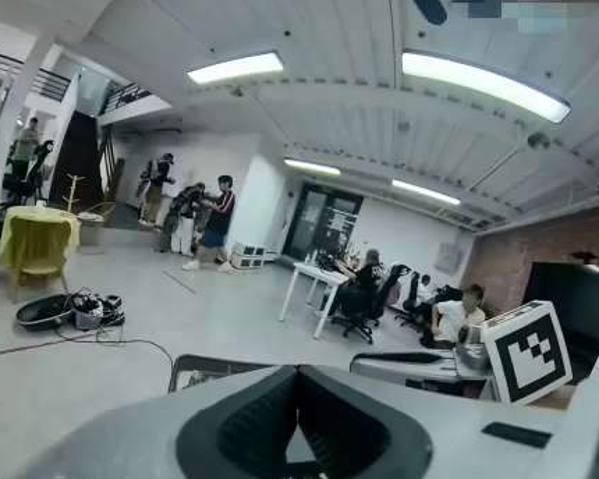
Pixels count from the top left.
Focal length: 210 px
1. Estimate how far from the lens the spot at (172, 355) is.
about 124.1 cm
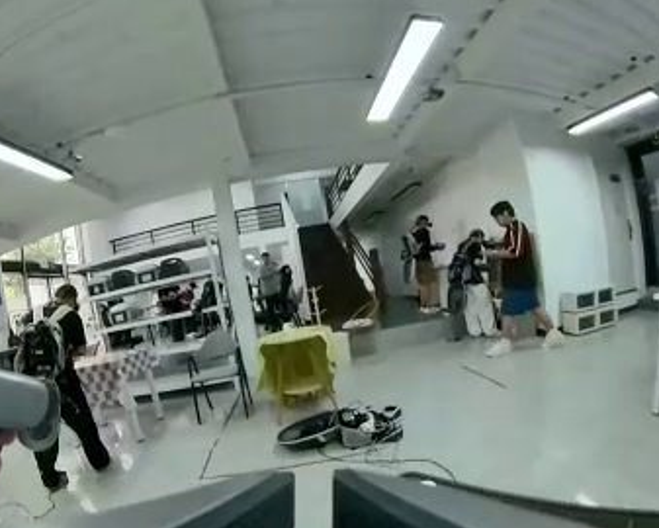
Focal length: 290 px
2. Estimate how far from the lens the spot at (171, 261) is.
about 337.4 cm
